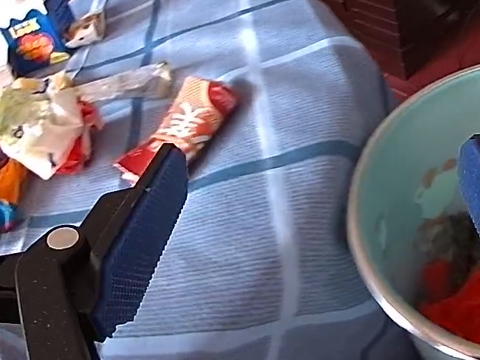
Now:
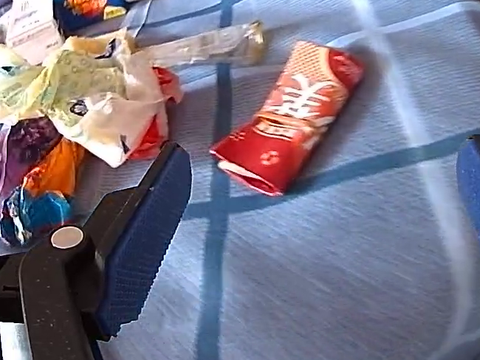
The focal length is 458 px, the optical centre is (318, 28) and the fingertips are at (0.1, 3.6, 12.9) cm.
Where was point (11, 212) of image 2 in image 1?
out of view
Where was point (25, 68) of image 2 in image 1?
out of view
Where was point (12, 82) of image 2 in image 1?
out of view
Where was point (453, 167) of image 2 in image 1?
[295, 173]
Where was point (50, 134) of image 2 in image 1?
[0, 155]
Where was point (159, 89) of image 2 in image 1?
[81, 117]
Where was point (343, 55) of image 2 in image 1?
[220, 86]
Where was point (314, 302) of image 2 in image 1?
[174, 274]
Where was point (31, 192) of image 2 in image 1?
out of view
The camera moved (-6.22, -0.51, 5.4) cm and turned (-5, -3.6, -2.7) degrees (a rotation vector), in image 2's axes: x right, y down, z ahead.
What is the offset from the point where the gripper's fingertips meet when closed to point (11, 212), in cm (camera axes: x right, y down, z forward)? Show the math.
In image 1: out of view, so can't triangulate
Estimated depth ≈ 19.6 cm
Right of the camera ≈ -17.0 cm
Down from the camera ≈ 10.2 cm
Offset = (right, down, depth) − fingertips = (-17.0, 10.2, 19.6) − (0.1, 3.6, 12.9) = (-17.1, 6.6, 6.7) cm
Would the fingertips close on that exact spot? no
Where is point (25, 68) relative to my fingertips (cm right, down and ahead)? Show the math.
In image 1: out of view, so can't triangulate
Estimated depth ≈ 24.1 cm
Right of the camera ≈ -18.1 cm
Down from the camera ≈ 2.5 cm
Offset = (right, down, depth) − fingertips = (-18.1, 2.5, 24.1) − (0.1, 3.6, 12.9) = (-18.2, -1.1, 11.2) cm
Would the fingertips close on that exact spot? no
